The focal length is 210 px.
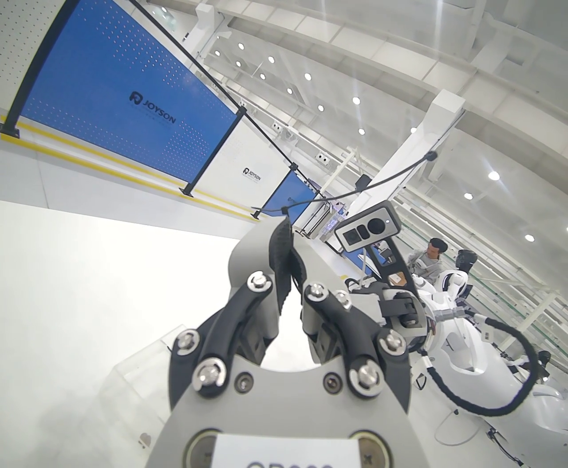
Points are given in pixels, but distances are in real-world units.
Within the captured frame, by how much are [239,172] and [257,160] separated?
0.980 ft

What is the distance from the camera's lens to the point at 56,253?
0.838ft

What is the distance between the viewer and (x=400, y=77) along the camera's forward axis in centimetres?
370.5

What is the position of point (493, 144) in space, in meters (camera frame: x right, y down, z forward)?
(3.612, -1.586, 3.469)

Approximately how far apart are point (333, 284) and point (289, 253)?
0.033 metres

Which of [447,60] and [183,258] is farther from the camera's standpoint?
[447,60]

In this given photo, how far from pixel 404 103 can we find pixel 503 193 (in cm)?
259.7

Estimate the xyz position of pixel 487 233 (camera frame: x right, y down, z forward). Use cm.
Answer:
(441.4, -0.3, 448.5)

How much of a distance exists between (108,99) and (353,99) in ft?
15.763

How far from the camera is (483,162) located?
3769 millimetres

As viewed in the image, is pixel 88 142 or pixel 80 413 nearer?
pixel 80 413

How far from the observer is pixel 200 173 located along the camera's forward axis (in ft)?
7.978

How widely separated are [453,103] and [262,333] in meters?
4.368

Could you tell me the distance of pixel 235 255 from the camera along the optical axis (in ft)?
0.343

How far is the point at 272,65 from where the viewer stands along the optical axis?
16.872 ft

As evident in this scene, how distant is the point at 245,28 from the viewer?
4.992 metres

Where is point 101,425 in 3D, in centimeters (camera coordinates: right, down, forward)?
(-16.1, 16.4, 16.3)

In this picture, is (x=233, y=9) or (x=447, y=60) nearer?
(x=447, y=60)

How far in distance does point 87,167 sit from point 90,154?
169 millimetres

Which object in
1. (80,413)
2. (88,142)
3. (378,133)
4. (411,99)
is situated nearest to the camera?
(80,413)

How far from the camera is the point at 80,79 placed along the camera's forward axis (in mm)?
1261

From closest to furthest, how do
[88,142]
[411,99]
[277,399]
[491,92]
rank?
[277,399], [88,142], [491,92], [411,99]

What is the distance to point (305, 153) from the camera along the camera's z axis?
5499mm
